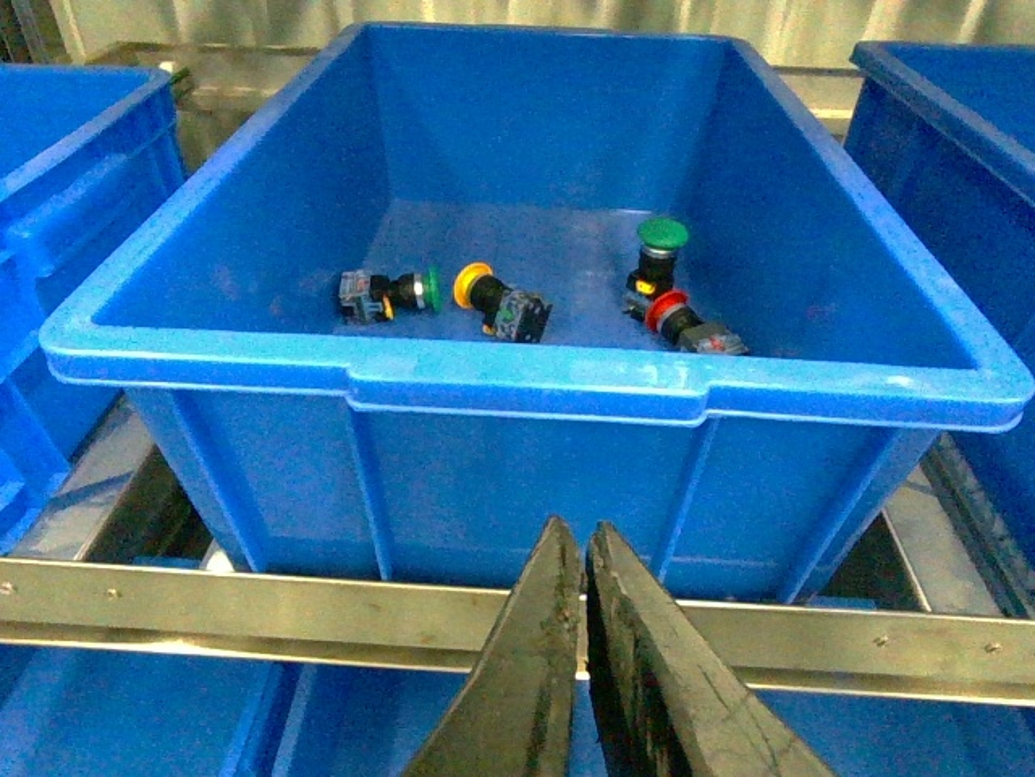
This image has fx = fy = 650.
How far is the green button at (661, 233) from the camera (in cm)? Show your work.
Real size ≈ 4.0 cm
Edges: (637, 233), (688, 233)
Apparent size = 688 − 637 = 51 px
Depth = focal length × real size ÷ apparent size = 650 × 4.0 ÷ 51 = 51.0 cm
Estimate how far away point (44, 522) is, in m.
0.353
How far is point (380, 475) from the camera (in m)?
0.273
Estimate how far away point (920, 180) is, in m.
0.472
